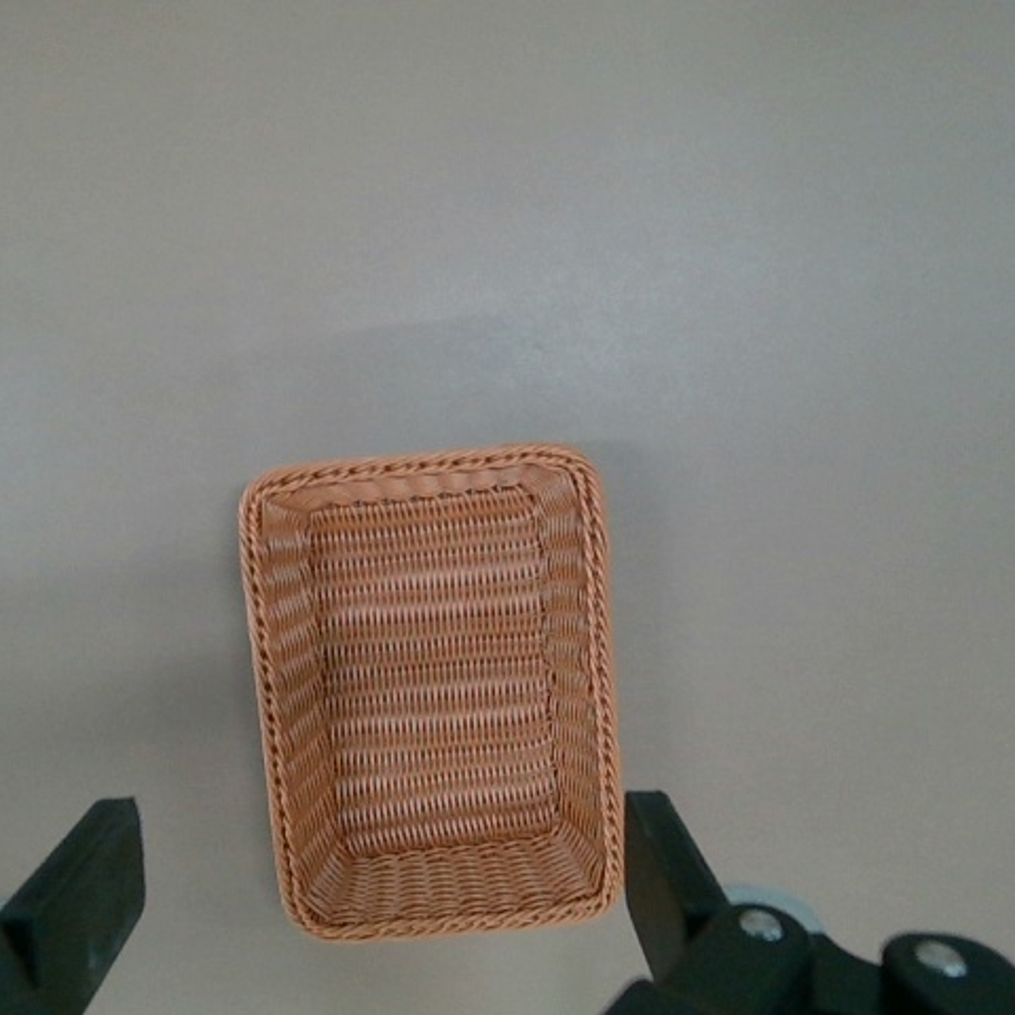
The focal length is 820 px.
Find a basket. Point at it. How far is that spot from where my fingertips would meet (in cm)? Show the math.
Where the fingertips would meet: at (385, 808), depth ≈ 16.4 cm
Basket: at (426, 591), depth ≈ 60.8 cm
Ahead = object depth − fingertip depth = 60.8 − 16.4 = 44.4 cm
Right of the fingertips ≈ 0.1 cm
Down from the fingertips ≈ 0.0 cm
Straight-line distance = √(ahead² + right² + down²) = √(44.4² + 0.1² + 0.0²) = 44.4 cm
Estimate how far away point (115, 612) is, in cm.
61.4
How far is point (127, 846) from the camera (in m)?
0.143
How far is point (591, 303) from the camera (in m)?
0.586
